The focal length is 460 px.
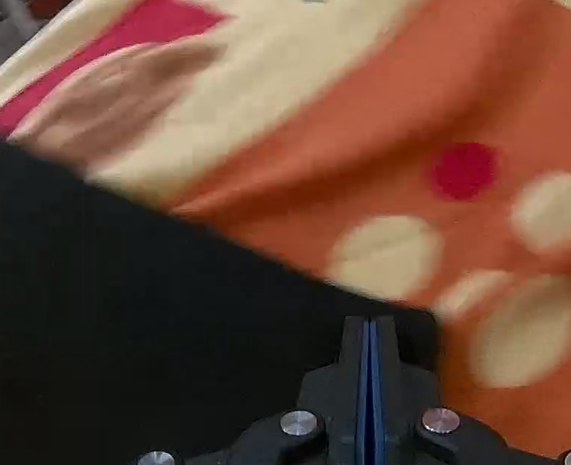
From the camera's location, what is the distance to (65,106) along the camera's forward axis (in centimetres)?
25.3

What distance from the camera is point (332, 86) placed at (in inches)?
8.49

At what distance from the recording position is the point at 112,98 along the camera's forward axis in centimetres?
24.5

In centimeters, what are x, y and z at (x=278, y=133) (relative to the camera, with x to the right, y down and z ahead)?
(-0.4, -4.4, 20.3)

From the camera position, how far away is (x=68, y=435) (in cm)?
13.7

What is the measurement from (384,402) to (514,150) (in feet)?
0.443

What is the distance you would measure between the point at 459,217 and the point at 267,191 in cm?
7.5

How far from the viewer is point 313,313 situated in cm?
13.8

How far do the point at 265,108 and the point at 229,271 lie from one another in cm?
9.8

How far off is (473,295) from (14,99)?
29.8 cm

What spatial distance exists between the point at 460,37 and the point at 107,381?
218 millimetres

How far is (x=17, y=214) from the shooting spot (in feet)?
0.567

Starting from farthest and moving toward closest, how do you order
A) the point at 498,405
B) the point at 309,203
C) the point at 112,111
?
the point at 112,111, the point at 309,203, the point at 498,405

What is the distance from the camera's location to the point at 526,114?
178 mm

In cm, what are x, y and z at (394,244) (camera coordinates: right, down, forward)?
(4.0, 0.4, 16.4)

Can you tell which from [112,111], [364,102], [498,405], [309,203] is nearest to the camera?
[498,405]

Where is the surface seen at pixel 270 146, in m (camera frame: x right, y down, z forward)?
(-0.007, -0.037, 0.198)

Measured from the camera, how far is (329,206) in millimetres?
176

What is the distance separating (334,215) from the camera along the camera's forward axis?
0.572 ft

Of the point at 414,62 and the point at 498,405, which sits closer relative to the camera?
the point at 498,405

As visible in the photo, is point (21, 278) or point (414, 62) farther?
point (414, 62)

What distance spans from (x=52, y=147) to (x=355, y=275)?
18.4 cm

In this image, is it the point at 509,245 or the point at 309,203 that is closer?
the point at 509,245
